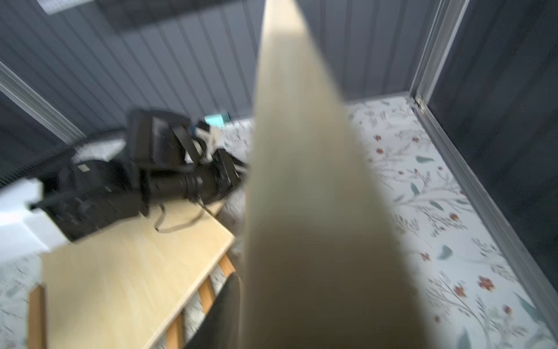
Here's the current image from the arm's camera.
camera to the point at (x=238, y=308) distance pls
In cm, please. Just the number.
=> 8.3
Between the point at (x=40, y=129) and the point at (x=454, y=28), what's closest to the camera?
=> point at (x=454, y=28)
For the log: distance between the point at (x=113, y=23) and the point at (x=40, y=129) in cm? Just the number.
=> 47.6
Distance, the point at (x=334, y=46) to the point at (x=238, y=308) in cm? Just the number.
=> 54.6
